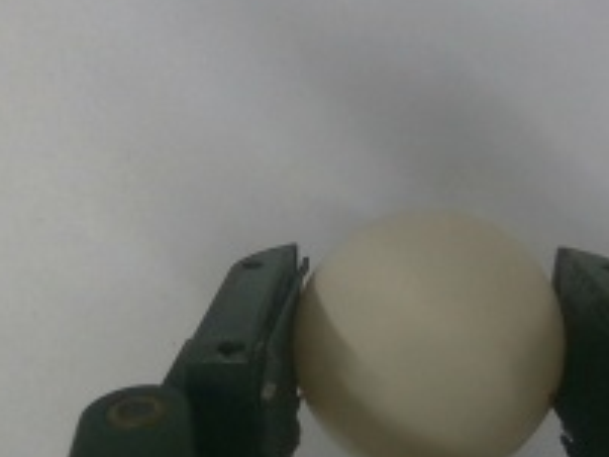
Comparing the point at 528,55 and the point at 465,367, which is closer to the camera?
the point at 465,367

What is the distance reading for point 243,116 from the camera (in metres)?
0.16

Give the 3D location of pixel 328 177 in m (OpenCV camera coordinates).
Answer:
(0.006, -0.012, 0.155)

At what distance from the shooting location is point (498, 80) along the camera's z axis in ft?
0.52

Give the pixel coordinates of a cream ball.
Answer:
[431,343]

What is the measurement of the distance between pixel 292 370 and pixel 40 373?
0.275 feet

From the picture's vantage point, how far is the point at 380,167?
0.15 meters

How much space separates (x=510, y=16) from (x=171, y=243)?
9.8 centimetres

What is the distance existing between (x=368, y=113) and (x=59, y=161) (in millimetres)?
72

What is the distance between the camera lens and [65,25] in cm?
16.0

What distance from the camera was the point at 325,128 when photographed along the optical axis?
15.7 centimetres

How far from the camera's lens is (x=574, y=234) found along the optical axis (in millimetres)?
153

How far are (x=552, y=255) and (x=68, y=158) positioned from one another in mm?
115

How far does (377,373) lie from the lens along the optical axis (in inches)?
3.13

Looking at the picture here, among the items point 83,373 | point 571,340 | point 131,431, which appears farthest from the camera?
point 83,373

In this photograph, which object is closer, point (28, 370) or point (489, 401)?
point (489, 401)

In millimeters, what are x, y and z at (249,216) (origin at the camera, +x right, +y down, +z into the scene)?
(-12, -3, 154)

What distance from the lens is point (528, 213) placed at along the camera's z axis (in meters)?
0.15
